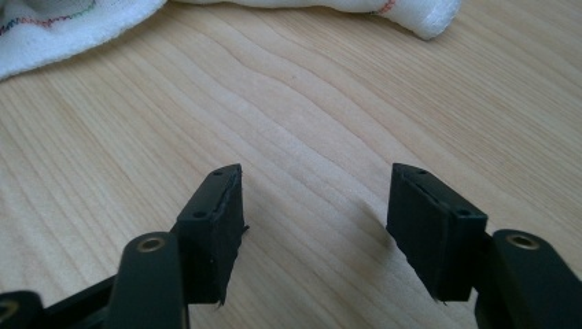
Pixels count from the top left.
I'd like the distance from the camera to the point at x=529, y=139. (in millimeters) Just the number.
134
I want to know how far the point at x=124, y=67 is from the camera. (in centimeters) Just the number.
13.5
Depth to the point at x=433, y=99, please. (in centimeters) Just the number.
14.0
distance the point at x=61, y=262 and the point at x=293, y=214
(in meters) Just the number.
0.079
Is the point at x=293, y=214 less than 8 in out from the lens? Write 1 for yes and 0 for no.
1
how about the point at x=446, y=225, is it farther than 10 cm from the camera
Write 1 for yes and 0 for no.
0
